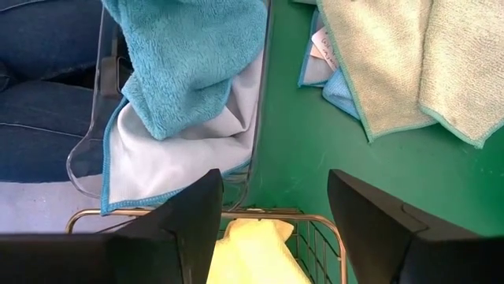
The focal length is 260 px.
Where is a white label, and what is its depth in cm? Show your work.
Position in the image: (320, 40)
Endpoints: (318, 31), (329, 65)
Size in pixels = √((329 - 318)² + (65 - 31)²) = 36 px
Real size ≈ 4.0 cm
Depth = focal length · real size / size in pixels = 260 · 4.0 / 36 = 28.9 cm
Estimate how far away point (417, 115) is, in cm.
25.0
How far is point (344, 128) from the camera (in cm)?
28.9
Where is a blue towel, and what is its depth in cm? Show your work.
Position in the image: (336, 94)
Endpoints: (328, 101), (350, 93)
Size in pixels = √((350 - 328)² + (101 - 93)²) = 23 px
Real size ≈ 2.5 cm
Depth = focal length · real size / size in pixels = 260 · 2.5 / 23 = 28.3 cm
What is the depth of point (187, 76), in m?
0.211
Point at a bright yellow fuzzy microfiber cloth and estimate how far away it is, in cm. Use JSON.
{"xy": [253, 259], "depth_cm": 20.8}
